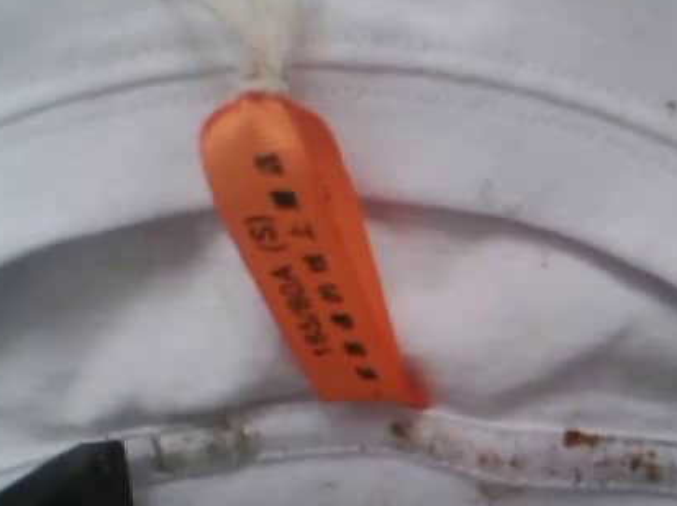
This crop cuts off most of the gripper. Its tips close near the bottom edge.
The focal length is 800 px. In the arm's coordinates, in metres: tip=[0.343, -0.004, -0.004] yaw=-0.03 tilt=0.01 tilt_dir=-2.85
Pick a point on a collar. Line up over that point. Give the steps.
Collar: pixel (613, 487)
Going straight down, the gripper lands at: (457, 461)
Offset right in the image ≈ 0.025 m
Offset up in the image ≈ -0.005 m
Image right, in the arm's axes = (cos(yaw), sin(yaw)) = (cos(-0.03), sin(-0.03)) = (1.000, -0.030)
Image up, in the arm's axes = (-sin(yaw), cos(yaw)) = (0.030, 1.000)
Move = offset right · image right + offset up · image up = 0.025 · (1.000, -0.030) + (-0.005) · (0.030, 1.000) = (0.025, -0.006) m
New position = tip + move = (0.343, -0.004) + (0.025, -0.006) = (0.368, -0.010) m
Length of the move = √(0.025² + (-0.006)²) = 0.026 m
Lined up before the move (within 0.02 m)? 0.026 ≥ 0.02, so no
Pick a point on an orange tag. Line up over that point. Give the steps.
Orange tag: pixel (310, 257)
Going straight down, the gripper lands at: (457, 461)
Offset right in the image ≈ -0.020 m
Offset up in the image ≈ 0.037 m
Image right, in the arm's axes = (cos(yaw), sin(yaw)) = (cos(-0.03), sin(-0.03)) = (1.000, -0.030)
Image up, in the arm's axes = (-sin(yaw), cos(yaw)) = (0.030, 1.000)
Move = offset right · image right + offset up · image up = -0.020 · (1.000, -0.030) + 0.037 · (0.030, 1.000) = (-0.019, 0.038) m
New position = tip + move = (0.343, -0.004) + (-0.019, 0.038) = (0.324, 0.034) m
Length of the move = √((-0.019)² + 0.038²) = 0.042 m
Lined up before the move (within 0.02 m)? 0.042 ≥ 0.02, so no
